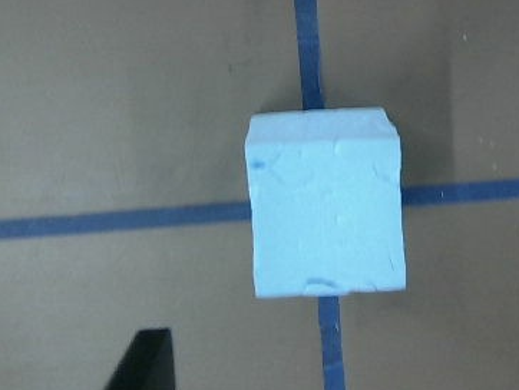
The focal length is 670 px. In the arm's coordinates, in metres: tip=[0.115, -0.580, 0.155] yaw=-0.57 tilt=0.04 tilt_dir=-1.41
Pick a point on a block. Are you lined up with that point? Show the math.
Block: at (321, 167)
Where the gripper would land: (347, 214)
Error right in the image ~ -0.010 m
Error up in the image ~ 0.019 m
Image right, in the arm's axes = (cos(yaw), sin(yaw)) = (cos(-0.57), sin(-0.57)) = (0.842, -0.540)
Image up, in the arm's axes = (-sin(yaw), cos(yaw)) = (0.540, 0.842)
Move = error right * image right + error up * image up = -0.010 * (0.842, -0.540) + 0.019 * (0.540, 0.842) = (0.002, 0.021) m
Target = tip + move = (0.115, -0.580) + (0.002, 0.021) = (0.117, -0.559) m
Length of the move = sqrt(0.002**2 + 0.021**2) = 0.021 m
Lined up (within 0.02 m)? 0.021 >= 0.02, so no
